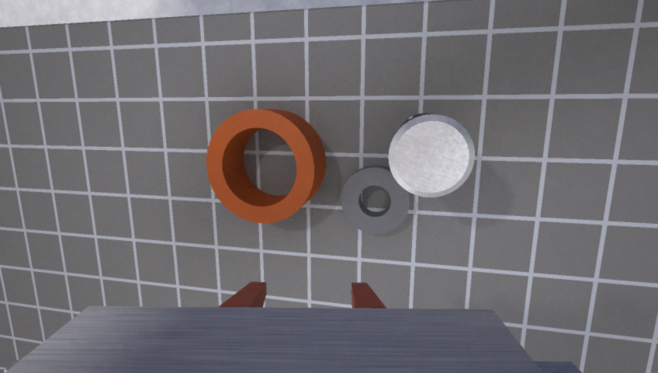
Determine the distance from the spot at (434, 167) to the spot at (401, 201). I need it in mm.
128
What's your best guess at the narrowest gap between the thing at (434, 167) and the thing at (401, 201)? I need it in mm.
13
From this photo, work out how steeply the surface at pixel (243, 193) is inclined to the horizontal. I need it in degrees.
90
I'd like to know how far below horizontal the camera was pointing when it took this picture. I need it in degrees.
73
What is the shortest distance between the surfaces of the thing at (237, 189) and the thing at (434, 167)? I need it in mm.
73
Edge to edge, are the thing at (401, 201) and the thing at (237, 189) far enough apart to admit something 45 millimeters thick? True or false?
False
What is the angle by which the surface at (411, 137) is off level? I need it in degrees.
0
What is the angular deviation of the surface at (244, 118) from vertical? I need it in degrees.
90
